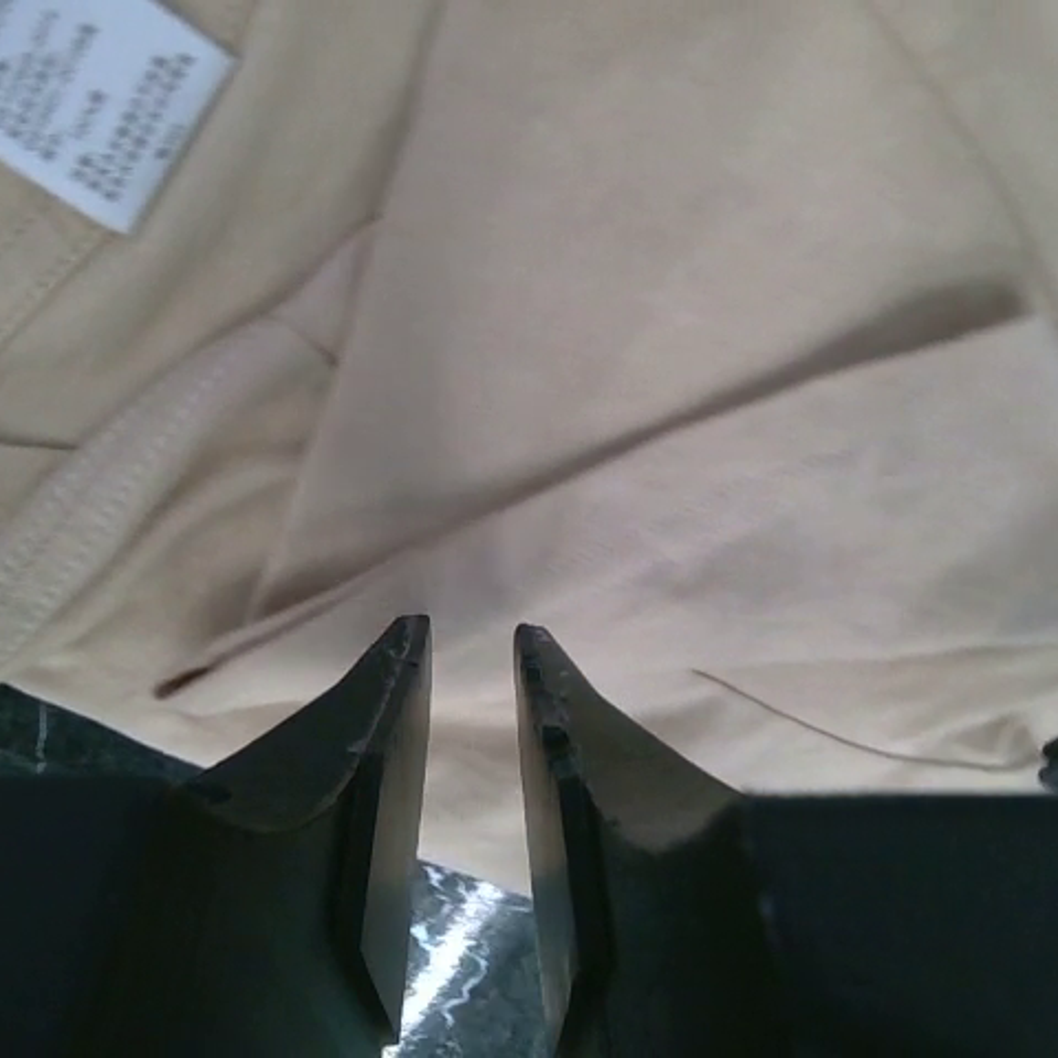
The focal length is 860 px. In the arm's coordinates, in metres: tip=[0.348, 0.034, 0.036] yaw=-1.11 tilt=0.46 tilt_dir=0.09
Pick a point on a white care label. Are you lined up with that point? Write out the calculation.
White care label: pixel (87, 93)
Spot straight below the gripper: (461, 610)
Error right in the picture ~ -0.053 m
Error up in the picture ~ 0.086 m
Picture right, in the arm's axes = (cos(yaw), sin(yaw)) = (cos(-1.11), sin(-1.11)) = (0.445, -0.896)
Picture up, in the arm's axes = (-sin(yaw), cos(yaw)) = (0.896, 0.445)
Move = error right * picture right + error up * picture up = -0.053 * (0.445, -0.896) + 0.086 * (0.896, 0.445) = (0.053, 0.086) m
New position = tip + move = (0.348, 0.034) + (0.053, 0.086) = (0.401, 0.120) m
Distance to move = sqrt(0.053**2 + 0.086**2) = 0.101 m
Lined up (within 0.02 m)? 0.101 >= 0.02, so no
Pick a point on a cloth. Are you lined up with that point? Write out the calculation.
Cloth: pixel (728, 342)
Spot straight below the gripper: (461, 610)
Error right in the picture ~ 0.050 m
Error up in the picture ~ 0.048 m
Picture right, in the arm's axes = (cos(yaw), sin(yaw)) = (cos(-1.11), sin(-1.11)) = (0.445, -0.896)
Picture up, in the arm's axes = (-sin(yaw), cos(yaw)) = (0.896, 0.445)
Move = error right * picture right + error up * picture up = 0.050 * (0.445, -0.896) + 0.048 * (0.896, 0.445) = (0.065, -0.023) m
New position = tip + move = (0.348, 0.034) + (0.065, -0.023) = (0.413, 0.011) m
Distance to move = sqrt(0.065**2 + (-0.023)**2) = 0.069 m
Lined up (within 0.02 m)? 0.069 >= 0.02, so no
